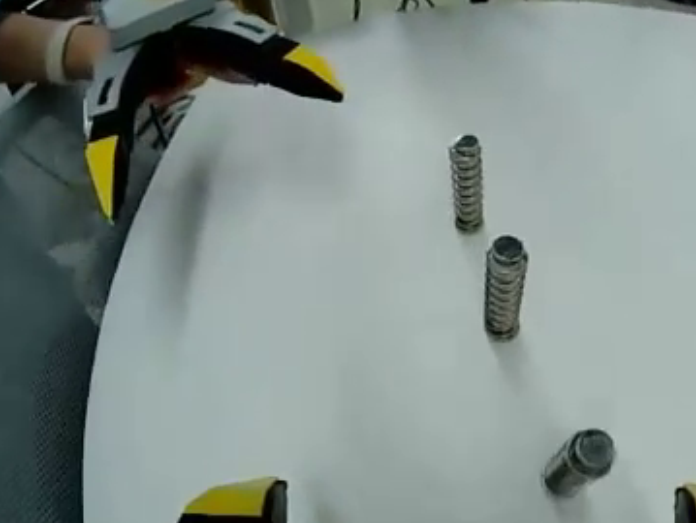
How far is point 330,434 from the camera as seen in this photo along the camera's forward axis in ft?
0.565

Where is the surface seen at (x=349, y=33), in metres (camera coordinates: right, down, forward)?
(-0.018, -0.306, 0.499)

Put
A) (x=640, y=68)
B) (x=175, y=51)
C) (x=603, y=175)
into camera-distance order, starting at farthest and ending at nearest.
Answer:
1. (x=640, y=68)
2. (x=175, y=51)
3. (x=603, y=175)

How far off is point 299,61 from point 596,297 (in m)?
0.219

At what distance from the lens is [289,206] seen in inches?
10.98

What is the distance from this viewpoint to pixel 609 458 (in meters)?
0.086

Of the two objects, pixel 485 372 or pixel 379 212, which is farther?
pixel 379 212

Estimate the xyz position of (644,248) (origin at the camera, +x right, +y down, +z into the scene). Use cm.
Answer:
(16.2, -1.1, 18.5)

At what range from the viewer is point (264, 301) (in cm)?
23.2

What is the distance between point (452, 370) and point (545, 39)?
0.411 m

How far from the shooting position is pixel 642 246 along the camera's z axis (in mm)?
186

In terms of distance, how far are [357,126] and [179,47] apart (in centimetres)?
16.0

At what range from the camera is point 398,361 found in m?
0.186

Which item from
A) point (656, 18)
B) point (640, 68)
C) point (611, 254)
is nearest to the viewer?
point (611, 254)

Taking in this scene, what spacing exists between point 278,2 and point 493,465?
2.531 metres

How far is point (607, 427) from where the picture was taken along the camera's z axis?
136 mm

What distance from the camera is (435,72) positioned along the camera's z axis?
36.4 cm

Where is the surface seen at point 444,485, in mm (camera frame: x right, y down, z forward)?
(35, 90, 144)

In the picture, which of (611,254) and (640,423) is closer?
(640,423)

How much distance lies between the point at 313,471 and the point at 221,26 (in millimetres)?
269

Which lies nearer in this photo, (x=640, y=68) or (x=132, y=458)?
(x=132, y=458)

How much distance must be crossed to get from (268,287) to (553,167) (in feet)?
0.640

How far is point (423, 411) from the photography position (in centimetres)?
16.7
